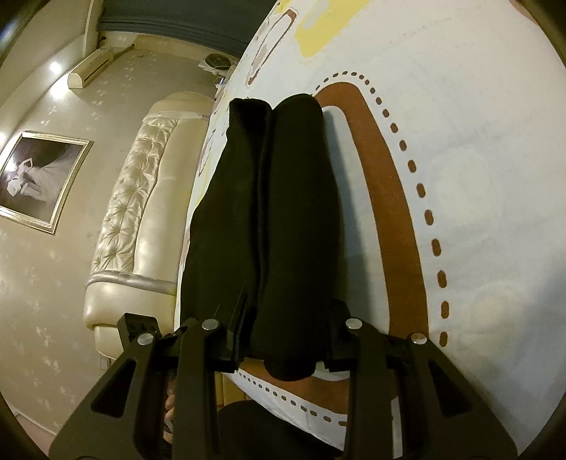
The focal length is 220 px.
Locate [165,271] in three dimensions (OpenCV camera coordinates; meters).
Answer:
(-0.585, 0.212, 0.959)

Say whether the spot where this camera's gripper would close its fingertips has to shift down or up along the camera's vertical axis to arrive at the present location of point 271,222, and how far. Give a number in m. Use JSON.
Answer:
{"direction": "up", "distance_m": 0.039}

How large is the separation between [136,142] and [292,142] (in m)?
1.677

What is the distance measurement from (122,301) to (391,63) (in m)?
1.200

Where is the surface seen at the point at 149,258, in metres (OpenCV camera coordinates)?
(-0.678, 0.149, 0.945)

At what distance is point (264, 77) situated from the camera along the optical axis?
346 mm

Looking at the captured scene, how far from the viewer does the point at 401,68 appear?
0.269 feet

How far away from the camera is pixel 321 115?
0.130 metres

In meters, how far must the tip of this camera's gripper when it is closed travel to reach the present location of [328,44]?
0.224

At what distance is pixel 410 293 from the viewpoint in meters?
0.070

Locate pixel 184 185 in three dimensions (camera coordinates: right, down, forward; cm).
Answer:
(-57.9, -25.2, 117.5)

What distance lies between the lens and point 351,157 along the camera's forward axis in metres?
0.113

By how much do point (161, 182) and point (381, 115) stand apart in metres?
1.319

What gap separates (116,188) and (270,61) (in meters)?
1.291

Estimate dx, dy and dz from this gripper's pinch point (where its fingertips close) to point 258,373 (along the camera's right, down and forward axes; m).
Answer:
(-0.022, 0.089, 0.028)

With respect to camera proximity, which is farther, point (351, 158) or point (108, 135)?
point (108, 135)

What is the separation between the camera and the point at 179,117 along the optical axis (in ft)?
4.453

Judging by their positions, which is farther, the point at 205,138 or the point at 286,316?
the point at 205,138

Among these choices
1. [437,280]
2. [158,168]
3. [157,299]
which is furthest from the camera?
[158,168]

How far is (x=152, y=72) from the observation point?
5.685ft

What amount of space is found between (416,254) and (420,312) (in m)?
0.023

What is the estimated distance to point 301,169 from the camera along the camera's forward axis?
104 mm

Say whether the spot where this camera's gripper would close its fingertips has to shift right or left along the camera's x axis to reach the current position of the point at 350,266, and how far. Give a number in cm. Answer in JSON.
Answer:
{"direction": "right", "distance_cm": 3.1}

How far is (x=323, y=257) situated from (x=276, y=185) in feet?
0.139

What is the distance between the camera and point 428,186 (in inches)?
2.76

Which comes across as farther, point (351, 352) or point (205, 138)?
point (205, 138)

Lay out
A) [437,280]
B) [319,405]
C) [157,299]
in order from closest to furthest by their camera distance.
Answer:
[437,280] → [319,405] → [157,299]
